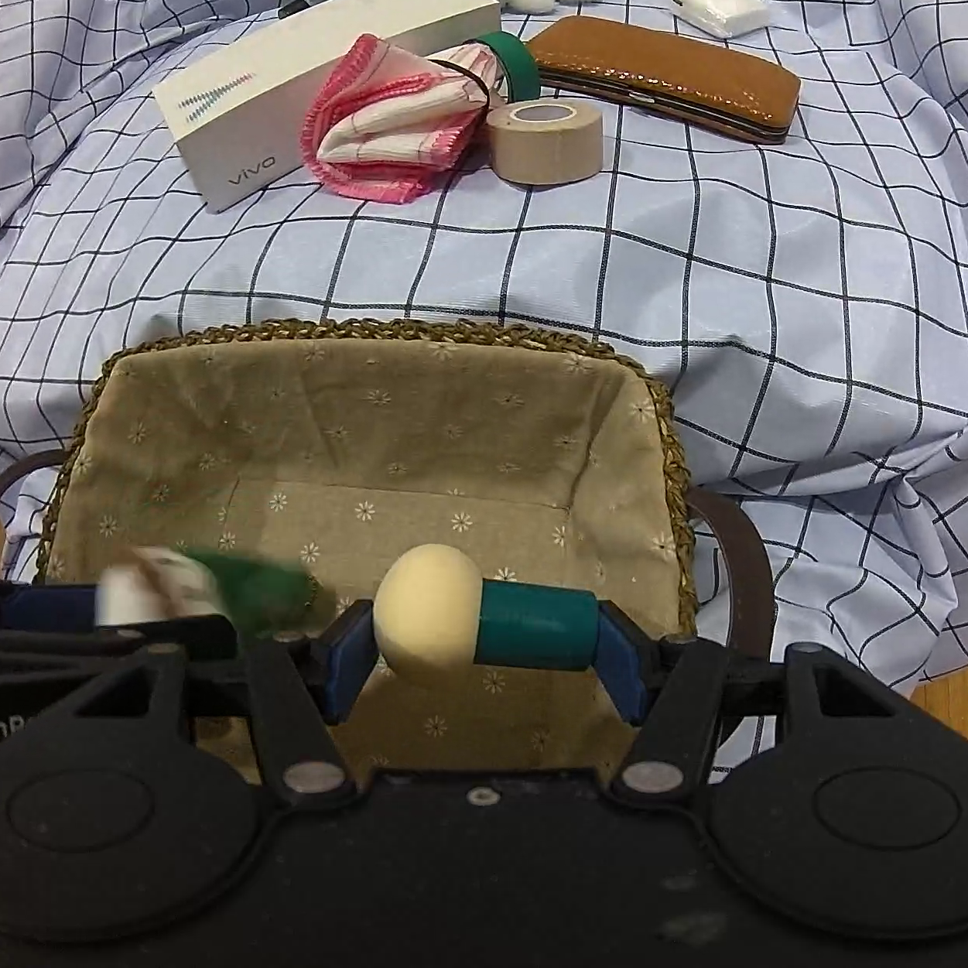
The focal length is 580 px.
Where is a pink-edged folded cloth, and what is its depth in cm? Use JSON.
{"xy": [394, 124], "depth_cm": 20.0}
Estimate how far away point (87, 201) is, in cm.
28.0
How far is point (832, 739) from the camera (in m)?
0.056
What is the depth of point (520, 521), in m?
0.241
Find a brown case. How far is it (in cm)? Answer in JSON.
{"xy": [666, 78], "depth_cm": 23.2}
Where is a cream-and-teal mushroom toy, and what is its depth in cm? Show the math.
Position in the image: (472, 627)
Endpoints: (373, 614), (599, 614)
Span in pixels = 599 − 373 = 226 px
Actual span ≈ 5.1 cm
Distance from the camera = focal length × actual span / span in pixels = 580 × 5.1 / 226 = 13.1 cm
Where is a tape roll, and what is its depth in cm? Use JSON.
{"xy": [545, 141], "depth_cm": 19.7}
